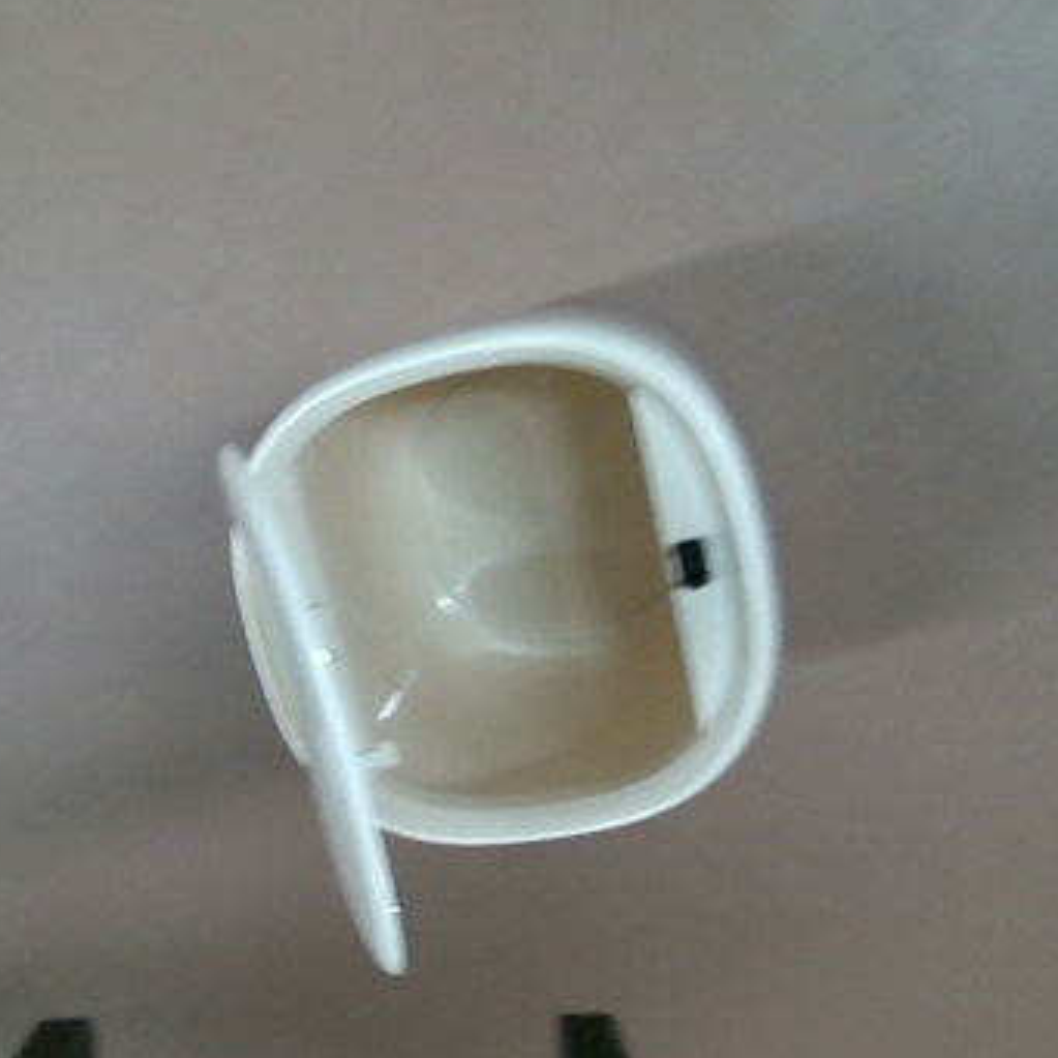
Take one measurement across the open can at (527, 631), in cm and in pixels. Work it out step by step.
Real span ~ 14.2 cm
Edge pixels: (415, 345), (606, 830)
Apparent span = sqrt((606 - 415)**2 + (830 - 345)**2) = 521 px
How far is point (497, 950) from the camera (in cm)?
47.6
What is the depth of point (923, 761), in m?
0.414
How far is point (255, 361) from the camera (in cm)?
42.0
